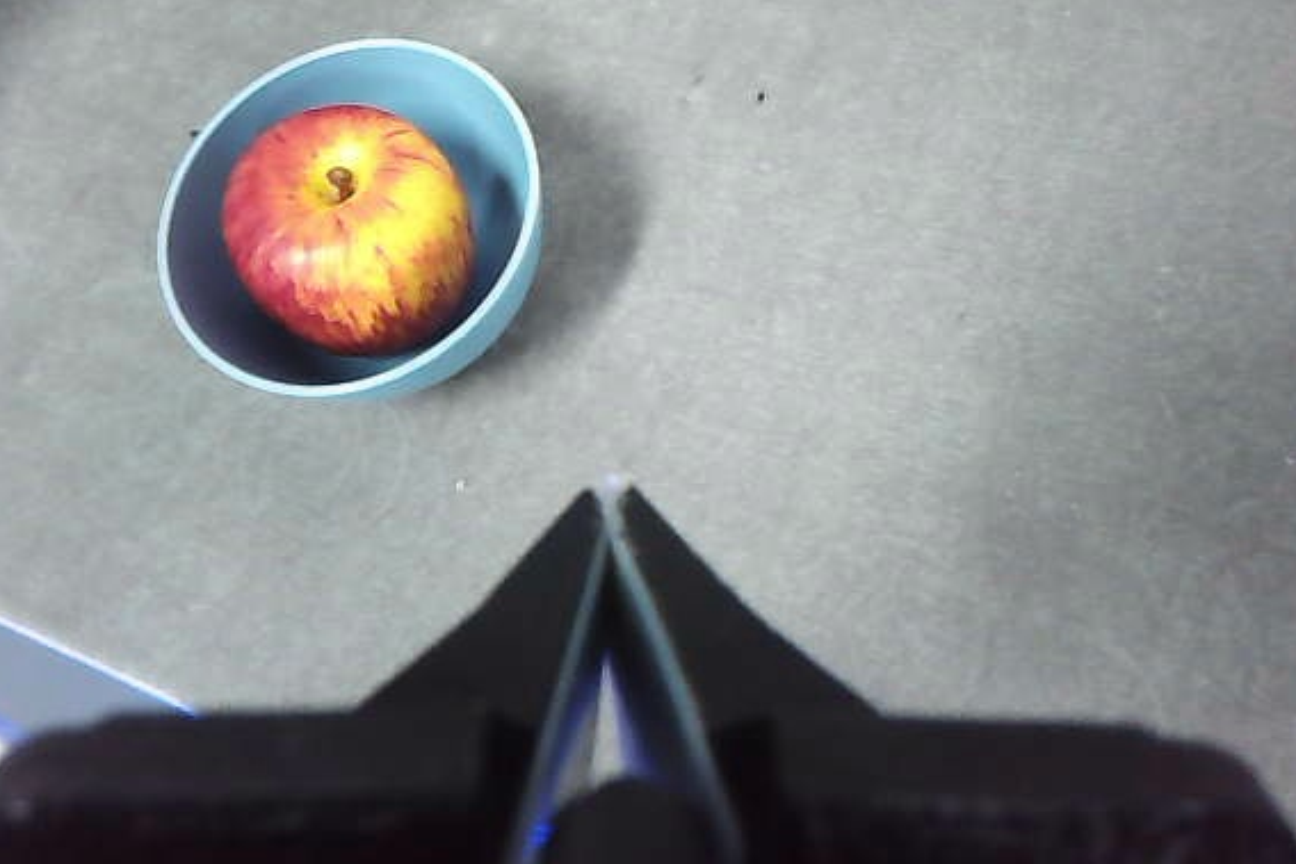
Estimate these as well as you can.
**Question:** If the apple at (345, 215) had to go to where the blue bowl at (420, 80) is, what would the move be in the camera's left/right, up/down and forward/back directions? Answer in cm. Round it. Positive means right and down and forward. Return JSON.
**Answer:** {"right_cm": 1, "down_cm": -5, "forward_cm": 5}

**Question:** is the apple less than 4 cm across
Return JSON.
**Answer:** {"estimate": false}

